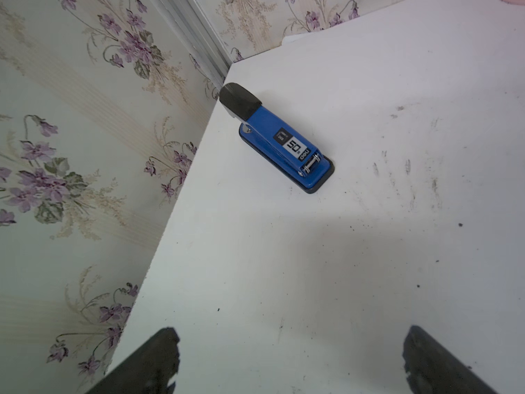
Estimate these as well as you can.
My fingers vs the blue stapler: how far apart, left to right? -> left: 1.1 cm
What's the forward offset of the blue stapler from the fingertips along the tool axis? -> 14.8 cm
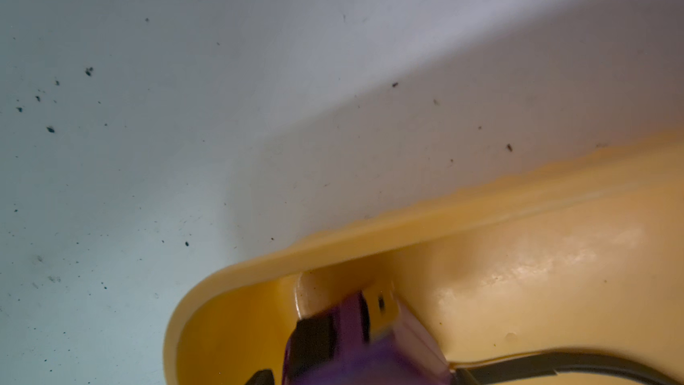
My fingers vs the purple tape measure near column 357, row 379: how far apart, left to right? -> left: 0.2 cm
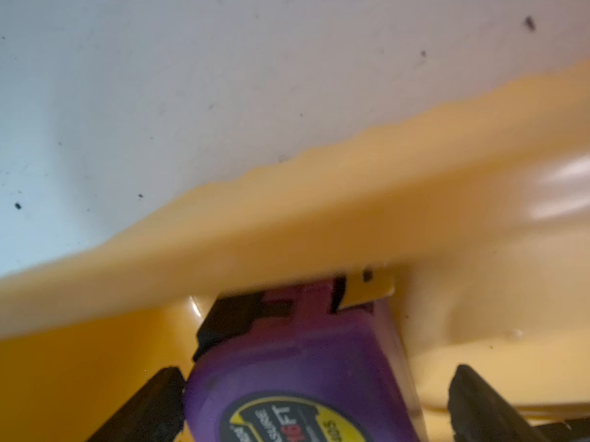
My fingers vs the purple tape measure near column 300, row 394: how far apart, left to right? -> left: 0.4 cm
